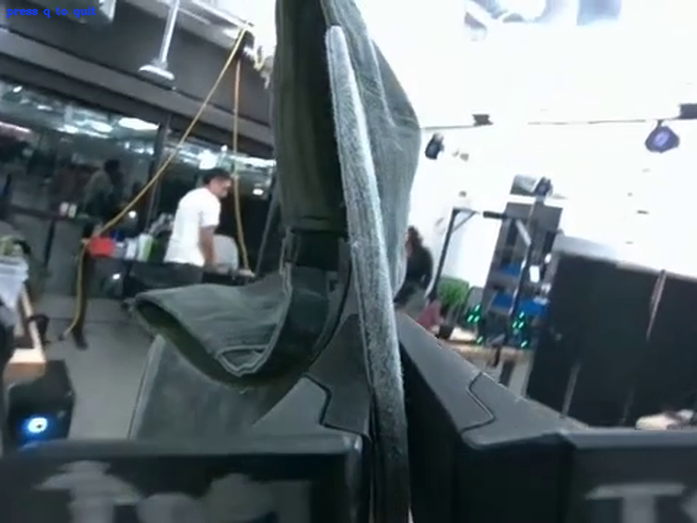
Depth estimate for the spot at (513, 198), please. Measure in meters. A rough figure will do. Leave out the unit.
4.6
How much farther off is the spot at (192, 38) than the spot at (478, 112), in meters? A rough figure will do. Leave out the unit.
1.4
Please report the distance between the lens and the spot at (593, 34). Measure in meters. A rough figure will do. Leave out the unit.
2.5
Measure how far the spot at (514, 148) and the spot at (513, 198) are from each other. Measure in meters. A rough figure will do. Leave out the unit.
0.5
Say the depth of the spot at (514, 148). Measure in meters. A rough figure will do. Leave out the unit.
4.7
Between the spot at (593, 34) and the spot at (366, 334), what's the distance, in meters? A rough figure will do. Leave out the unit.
3.0
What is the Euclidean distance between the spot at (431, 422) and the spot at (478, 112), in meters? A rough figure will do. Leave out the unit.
3.8
